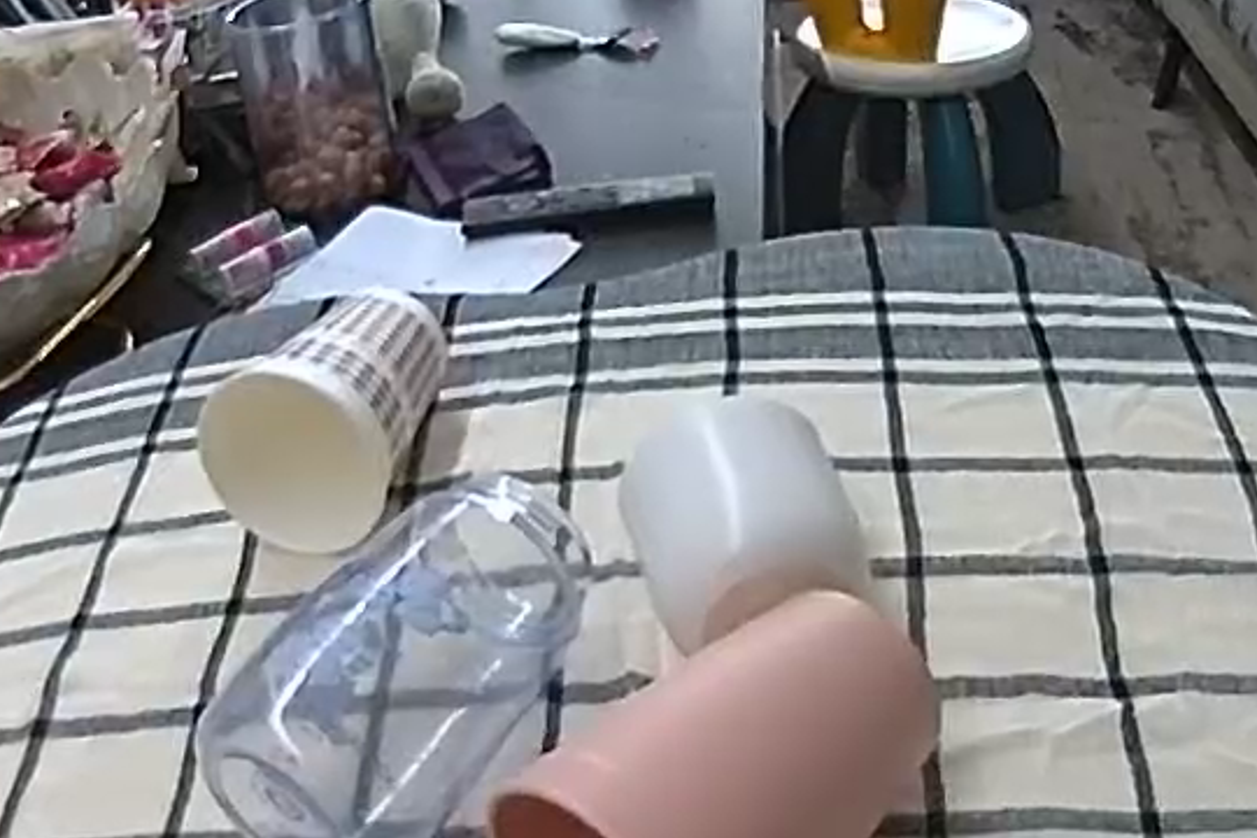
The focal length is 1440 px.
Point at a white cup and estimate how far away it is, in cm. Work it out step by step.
Position in the image: (739, 515)
Opposite edges: (634, 545), (840, 486)
Size in pixels = sqrt((840 - 634)^2 + (545 - 486)^2) = 214 px
Physical size: about 6.3 cm
Distance = focal length * physical size / size in pixels = 1440 * 6.3 / 214 = 42.4 cm
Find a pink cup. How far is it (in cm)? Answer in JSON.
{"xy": [687, 829], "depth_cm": 30.9}
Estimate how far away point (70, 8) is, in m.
2.371
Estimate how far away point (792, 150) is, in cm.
154.9
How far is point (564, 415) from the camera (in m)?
0.543
